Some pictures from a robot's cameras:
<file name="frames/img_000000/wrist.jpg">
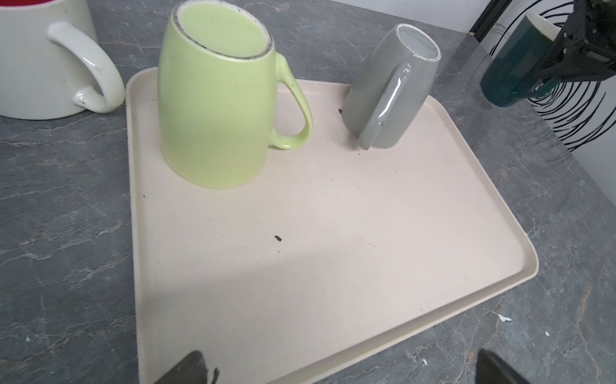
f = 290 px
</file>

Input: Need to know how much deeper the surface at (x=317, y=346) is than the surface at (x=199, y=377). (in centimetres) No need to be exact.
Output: about 11 centimeters
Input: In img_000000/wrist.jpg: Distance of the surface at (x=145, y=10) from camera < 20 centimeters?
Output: no
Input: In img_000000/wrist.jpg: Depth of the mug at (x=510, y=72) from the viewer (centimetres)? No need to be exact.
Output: about 41 centimeters
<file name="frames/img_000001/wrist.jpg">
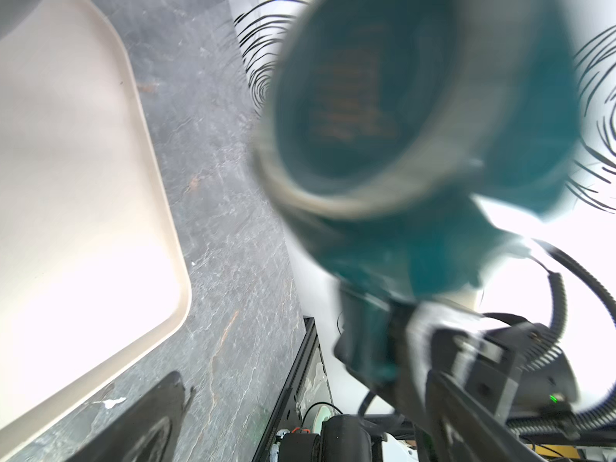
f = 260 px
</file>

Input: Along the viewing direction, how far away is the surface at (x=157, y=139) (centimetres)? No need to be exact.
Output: about 27 centimeters
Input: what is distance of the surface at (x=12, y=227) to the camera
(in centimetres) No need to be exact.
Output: about 15 centimeters
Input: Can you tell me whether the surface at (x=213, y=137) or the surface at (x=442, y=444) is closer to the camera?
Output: the surface at (x=442, y=444)
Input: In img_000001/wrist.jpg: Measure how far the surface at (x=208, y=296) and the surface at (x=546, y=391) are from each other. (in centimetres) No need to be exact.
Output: about 32 centimeters
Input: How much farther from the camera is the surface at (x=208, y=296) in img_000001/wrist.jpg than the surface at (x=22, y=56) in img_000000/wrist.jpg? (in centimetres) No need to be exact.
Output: 11 centimeters
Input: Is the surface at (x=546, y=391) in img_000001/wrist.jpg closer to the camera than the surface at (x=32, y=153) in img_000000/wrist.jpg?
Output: yes
